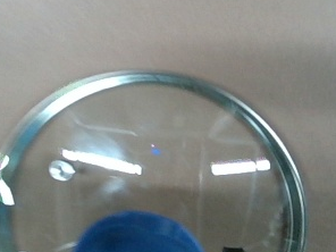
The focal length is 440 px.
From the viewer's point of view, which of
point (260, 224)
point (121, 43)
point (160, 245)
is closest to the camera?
point (160, 245)

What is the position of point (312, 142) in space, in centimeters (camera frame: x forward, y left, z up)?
(23.8, -7.6, -0.8)

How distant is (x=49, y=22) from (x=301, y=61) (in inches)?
5.18

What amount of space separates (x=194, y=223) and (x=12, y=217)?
0.10m

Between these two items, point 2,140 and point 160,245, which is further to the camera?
point 2,140

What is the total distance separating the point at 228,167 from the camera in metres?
0.24

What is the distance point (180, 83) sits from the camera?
9.07 inches

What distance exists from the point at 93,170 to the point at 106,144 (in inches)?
0.65

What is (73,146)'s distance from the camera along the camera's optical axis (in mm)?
238

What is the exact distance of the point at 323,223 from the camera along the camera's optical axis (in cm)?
24.8

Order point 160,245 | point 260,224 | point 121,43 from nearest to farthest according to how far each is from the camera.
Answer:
point 160,245
point 121,43
point 260,224

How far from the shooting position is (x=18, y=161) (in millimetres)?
240

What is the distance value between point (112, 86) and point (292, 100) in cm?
9.4

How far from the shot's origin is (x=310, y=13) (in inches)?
8.79

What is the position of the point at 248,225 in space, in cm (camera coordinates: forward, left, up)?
(24.8, -4.3, -5.4)

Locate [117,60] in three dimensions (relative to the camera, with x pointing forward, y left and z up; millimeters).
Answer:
(228, 27, 34)

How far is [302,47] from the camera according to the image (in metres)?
0.23

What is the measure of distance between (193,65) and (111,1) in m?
0.05

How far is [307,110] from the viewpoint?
23.4 centimetres

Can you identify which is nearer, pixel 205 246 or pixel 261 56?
pixel 261 56

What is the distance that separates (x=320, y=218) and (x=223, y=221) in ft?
0.17

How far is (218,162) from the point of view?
240 mm
